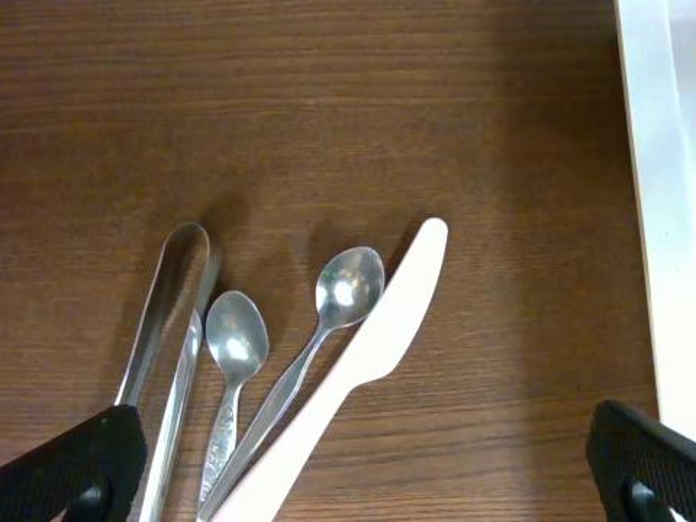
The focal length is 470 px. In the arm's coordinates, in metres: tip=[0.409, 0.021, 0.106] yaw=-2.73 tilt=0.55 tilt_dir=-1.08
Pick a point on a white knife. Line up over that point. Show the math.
White knife: at (373, 354)
Going straight down, the gripper lands at: (378, 363)
Gap right in the image ≈ -0.002 m
Gap up in the image ≈ 0.004 m
Image right, in the arm's axes = (cos(yaw), sin(yaw)) = (cos(-2.73), sin(-2.73)) = (-0.916, -0.400)
Image up, in the arm's axes = (-sin(yaw), cos(yaw)) = (0.400, -0.916)
Move = gap right × image right + gap up × image up = -0.002 × (-0.916, -0.400) + 0.004 × (0.400, -0.916) = (0.003, -0.003) m
Target = tip + move = (0.409, 0.021) + (0.003, -0.003) = (0.412, 0.018) m
Length of the move = √(0.003² + (-0.003)²) = 0.004 m
Lined up already (within 0.02 m)? 0.004 < 0.02, so yes
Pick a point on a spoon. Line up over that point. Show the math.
Spoon: at (234, 328)
Going straight down, the gripper lands at: (378, 363)
Gap right in the image ≈ -0.060 m
Gap up in the image ≈ 0.016 m
Image right, in the arm's axes = (cos(yaw), sin(yaw)) = (cos(-2.73), sin(-2.73)) = (-0.916, -0.400)
Image up, in the arm's axes = (-sin(yaw), cos(yaw)) = (0.400, -0.916)
Move = gap right × image right + gap up × image up = -0.060 × (-0.916, -0.400) + 0.016 × (0.400, -0.916) = (0.061, 0.009) m
Target = tip + move = (0.409, 0.021) + (0.061, 0.009) = (0.470, 0.030) m
Length of the move = √(0.061² + 0.009²) = 0.062 m
Lined up already (within 0.02 m)? 0.062 ≥ 0.02, so no
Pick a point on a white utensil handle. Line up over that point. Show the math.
White utensil handle: at (254, 500)
Going straight down, the gripper lands at: (378, 363)
Gap right in the image ≈ -0.053 m
Gap up in the image ≈ -0.060 m
Image right, in the arm's axes = (cos(yaw), sin(yaw)) = (cos(-2.73), sin(-2.73)) = (-0.916, -0.400)
Image up, in the arm's axes = (-sin(yaw), cos(yaw)) = (0.400, -0.916)
Move = gap right × image right + gap up × image up = -0.053 × (-0.916, -0.400) + (-0.060) × (0.400, -0.916) = (0.025, 0.076) m
Target = tip + move = (0.409, 0.021) + (0.025, 0.076) = (0.434, 0.097) m
Length of the move = √(0.025² + 0.076²) = 0.080 m
Lined up already (within 0.02 m)? 0.080 ≥ 0.02, so no
